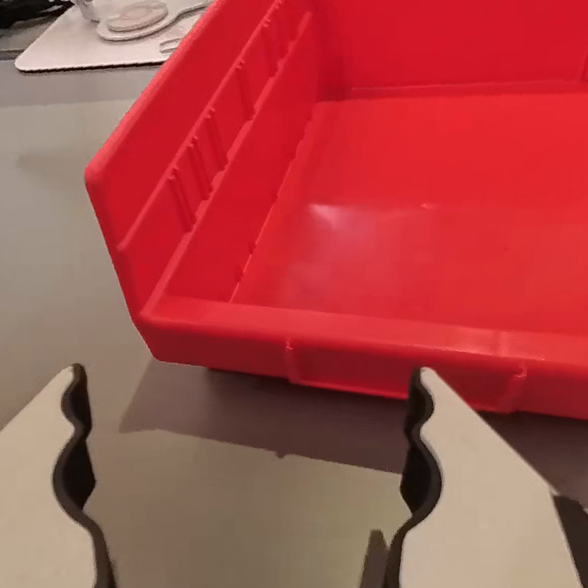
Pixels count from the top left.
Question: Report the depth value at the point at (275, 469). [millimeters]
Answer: 202 mm.

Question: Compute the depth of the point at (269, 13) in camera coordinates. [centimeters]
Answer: 32.3 cm.

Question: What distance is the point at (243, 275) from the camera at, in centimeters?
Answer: 28.7 cm.

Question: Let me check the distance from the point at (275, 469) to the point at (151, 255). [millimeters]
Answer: 99 mm.

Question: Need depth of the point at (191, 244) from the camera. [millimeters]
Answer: 234 mm.

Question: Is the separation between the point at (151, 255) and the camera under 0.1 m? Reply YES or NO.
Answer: NO.

